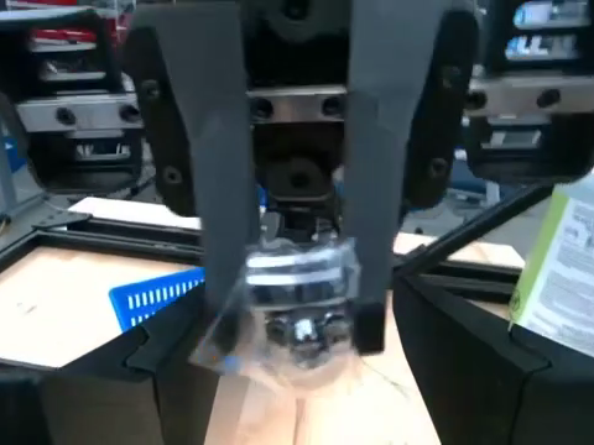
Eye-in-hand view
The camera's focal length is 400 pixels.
Query: distance from camera to the blue bin located at <139, 298>?
Result: ~40.4 centimetres
Query: What up/down adjustment of the end effector, in its own frame, centers it on the blue bin located at <139, 298>?
Result: down by 15.1 centimetres
Query: Should the hand be moved left or right to match up with the blue bin located at <139, 298>?
Result: left
